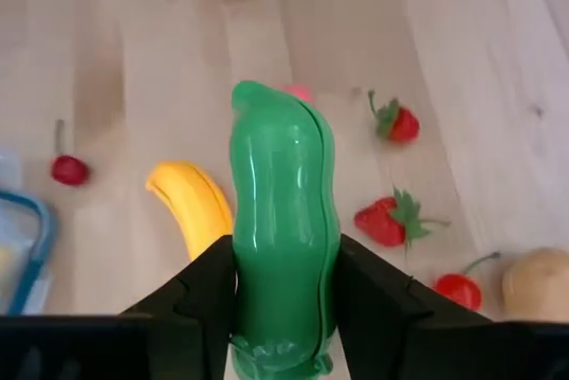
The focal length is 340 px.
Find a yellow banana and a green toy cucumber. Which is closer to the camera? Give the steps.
Yellow banana: pixel (194, 205), depth ≈ 22.4 cm
Green toy cucumber: pixel (282, 212), depth ≈ 8.2 cm
Comparison: 8.2 < 22.4
Closer: green toy cucumber
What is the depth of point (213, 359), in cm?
7.3
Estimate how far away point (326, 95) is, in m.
0.260
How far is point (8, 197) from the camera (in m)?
0.276
